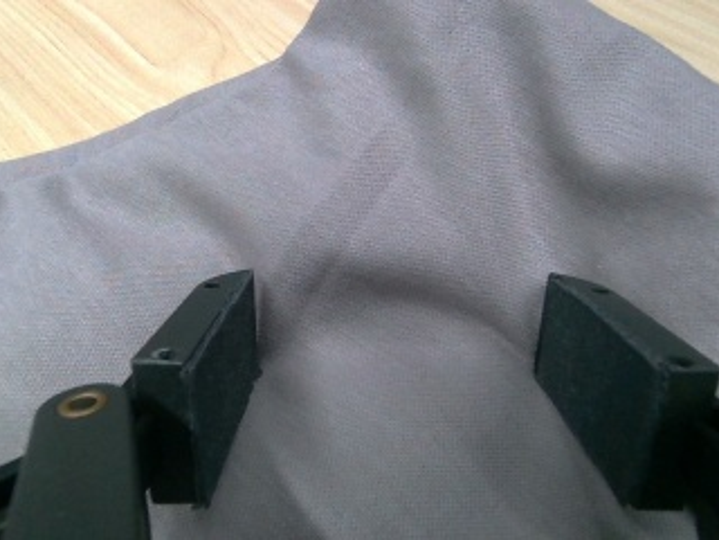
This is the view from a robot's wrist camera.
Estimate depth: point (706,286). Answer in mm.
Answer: 94 mm
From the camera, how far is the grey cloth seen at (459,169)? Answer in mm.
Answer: 100 mm
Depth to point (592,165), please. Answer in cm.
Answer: 10.0 cm
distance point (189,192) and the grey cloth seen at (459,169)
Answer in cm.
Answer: 5.6 cm
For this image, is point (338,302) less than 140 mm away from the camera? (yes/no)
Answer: yes
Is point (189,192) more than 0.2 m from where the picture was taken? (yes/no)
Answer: no
